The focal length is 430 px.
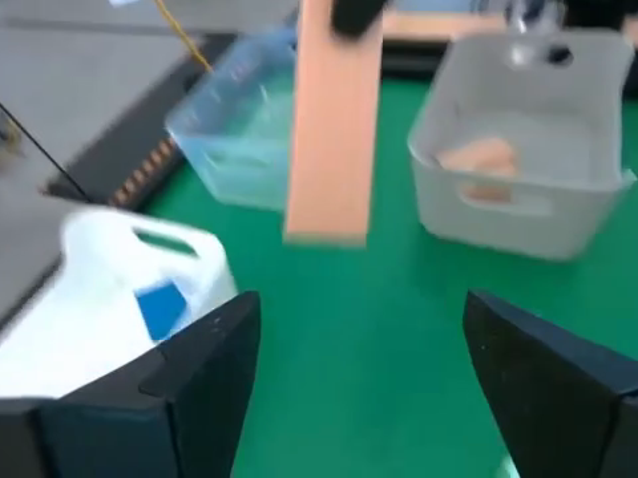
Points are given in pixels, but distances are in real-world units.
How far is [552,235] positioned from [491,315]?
23.6 centimetres

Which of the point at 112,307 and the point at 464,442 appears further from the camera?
the point at 112,307

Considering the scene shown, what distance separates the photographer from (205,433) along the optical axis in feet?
0.233

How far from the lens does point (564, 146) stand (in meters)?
0.381

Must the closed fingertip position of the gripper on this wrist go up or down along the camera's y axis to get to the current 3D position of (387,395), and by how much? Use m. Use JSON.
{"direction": "down", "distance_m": 0.078}

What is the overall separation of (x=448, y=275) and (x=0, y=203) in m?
2.202

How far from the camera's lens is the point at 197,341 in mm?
77

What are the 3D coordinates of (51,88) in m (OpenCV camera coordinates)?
(-1.580, -0.890, 2.538)

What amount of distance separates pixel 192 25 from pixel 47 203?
5.131 feet

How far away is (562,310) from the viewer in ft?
0.937

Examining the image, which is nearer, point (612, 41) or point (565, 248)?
point (565, 248)

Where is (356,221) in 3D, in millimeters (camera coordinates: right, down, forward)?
(14, -7, 159)

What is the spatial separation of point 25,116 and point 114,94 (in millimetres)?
522

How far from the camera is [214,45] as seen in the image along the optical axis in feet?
8.242

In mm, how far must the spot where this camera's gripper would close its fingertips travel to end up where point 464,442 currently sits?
181

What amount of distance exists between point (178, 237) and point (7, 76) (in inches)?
129.39

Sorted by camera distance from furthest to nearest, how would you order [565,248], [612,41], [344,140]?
[612,41] → [565,248] → [344,140]

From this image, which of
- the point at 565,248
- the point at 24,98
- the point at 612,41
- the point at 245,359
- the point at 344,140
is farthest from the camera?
the point at 24,98

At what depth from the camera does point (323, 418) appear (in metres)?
0.267

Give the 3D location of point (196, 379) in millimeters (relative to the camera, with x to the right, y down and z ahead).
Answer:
(-19, 22, 67)

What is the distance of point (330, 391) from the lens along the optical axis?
27.8cm

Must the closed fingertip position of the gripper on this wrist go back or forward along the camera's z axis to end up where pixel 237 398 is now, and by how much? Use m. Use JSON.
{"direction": "back", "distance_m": 0.023}

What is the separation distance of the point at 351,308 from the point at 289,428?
0.093m

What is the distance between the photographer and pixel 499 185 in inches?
10.73

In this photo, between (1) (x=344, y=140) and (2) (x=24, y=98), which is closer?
(1) (x=344, y=140)

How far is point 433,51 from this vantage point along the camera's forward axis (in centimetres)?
49.1

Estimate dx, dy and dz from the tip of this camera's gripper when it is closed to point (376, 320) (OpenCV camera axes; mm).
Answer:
(30, 38, 195)
